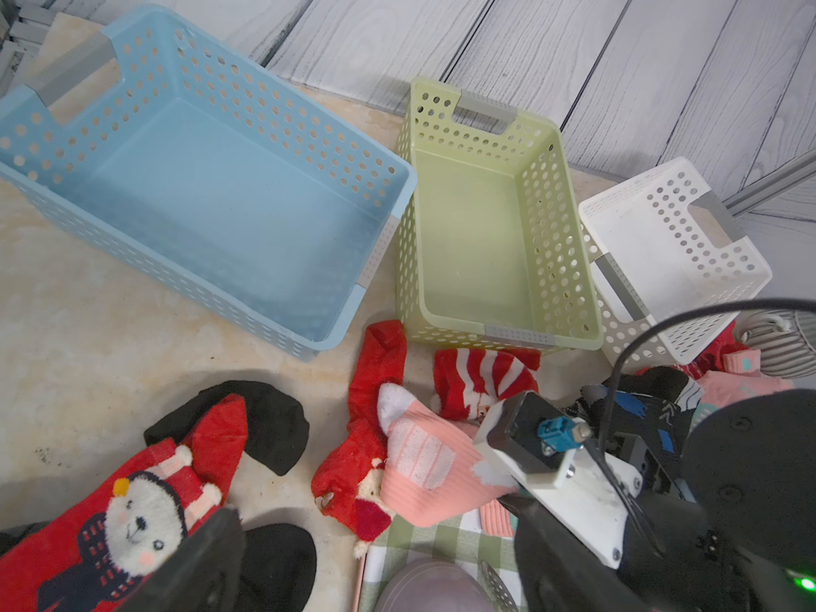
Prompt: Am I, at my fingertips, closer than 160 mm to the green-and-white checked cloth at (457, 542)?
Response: Nope.

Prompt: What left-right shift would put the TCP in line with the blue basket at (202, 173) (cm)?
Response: left by 17.8

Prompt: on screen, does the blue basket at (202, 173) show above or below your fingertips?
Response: Above.

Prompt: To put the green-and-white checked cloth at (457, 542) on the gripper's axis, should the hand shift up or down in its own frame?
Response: down

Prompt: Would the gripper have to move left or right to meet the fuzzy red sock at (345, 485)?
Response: left

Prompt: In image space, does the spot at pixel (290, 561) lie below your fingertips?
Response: Yep.

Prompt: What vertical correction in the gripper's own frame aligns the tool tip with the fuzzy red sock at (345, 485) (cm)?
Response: down by 14.4

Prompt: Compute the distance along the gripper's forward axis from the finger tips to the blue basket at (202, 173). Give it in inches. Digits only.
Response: 13.1

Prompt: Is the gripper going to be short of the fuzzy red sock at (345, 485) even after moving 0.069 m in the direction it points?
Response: Yep.

